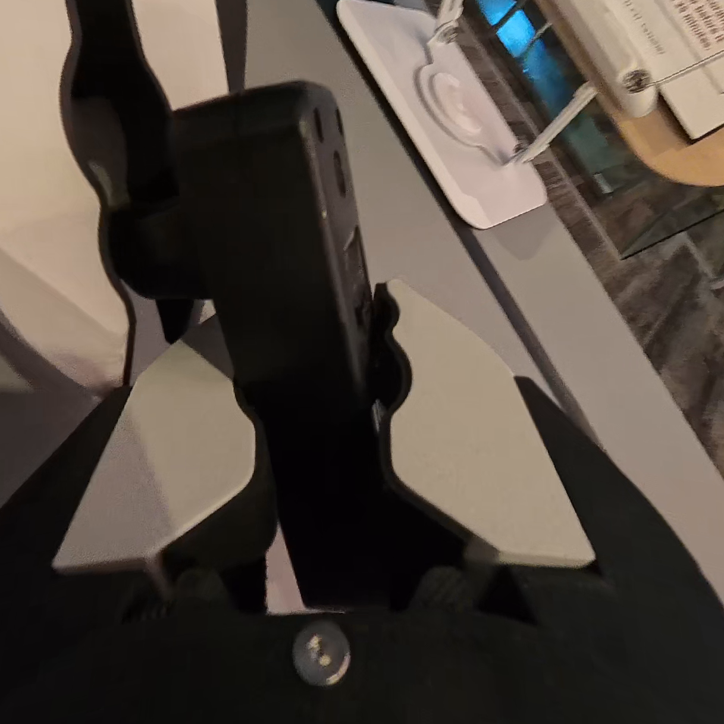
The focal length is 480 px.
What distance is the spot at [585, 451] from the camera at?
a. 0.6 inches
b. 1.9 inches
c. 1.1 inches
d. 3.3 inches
d. 3.3 inches
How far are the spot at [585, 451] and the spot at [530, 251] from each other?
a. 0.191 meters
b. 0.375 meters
b. 0.375 meters
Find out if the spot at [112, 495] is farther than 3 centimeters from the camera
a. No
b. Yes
b. Yes
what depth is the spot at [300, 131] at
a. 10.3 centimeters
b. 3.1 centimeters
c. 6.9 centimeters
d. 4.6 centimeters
c. 6.9 centimeters
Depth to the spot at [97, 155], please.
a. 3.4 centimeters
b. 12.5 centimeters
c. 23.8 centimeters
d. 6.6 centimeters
b. 12.5 centimeters
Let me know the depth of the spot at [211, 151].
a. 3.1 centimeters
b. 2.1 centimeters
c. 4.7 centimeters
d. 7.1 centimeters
d. 7.1 centimeters
